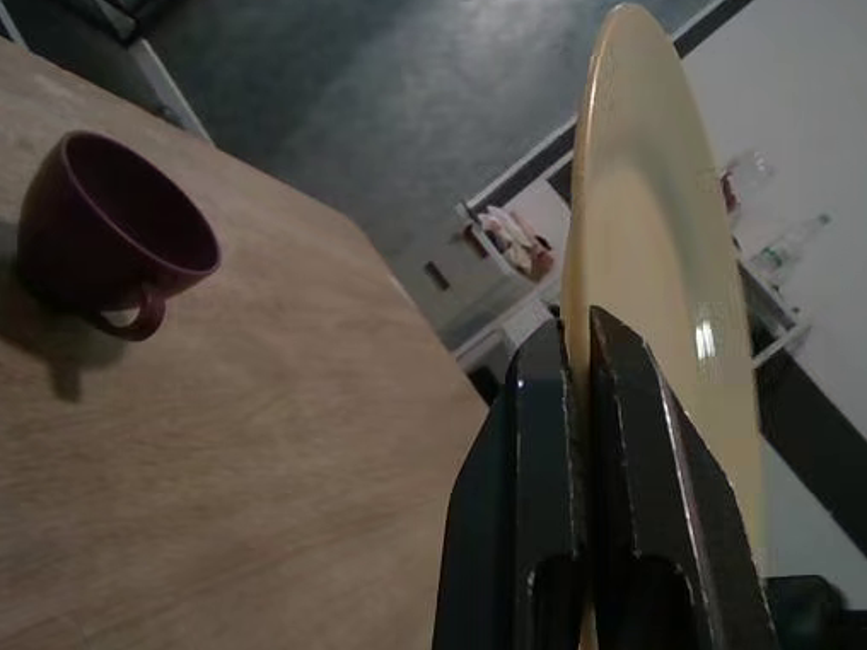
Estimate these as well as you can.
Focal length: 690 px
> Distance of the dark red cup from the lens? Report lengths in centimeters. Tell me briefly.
The camera is separated from the dark red cup by 31.9 centimeters.
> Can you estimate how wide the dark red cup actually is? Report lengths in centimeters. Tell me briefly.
For the dark red cup, the width is 8.4 centimeters.
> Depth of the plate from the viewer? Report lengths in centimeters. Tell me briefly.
In this image, the depth of the plate is roughly 19.5 centimeters.
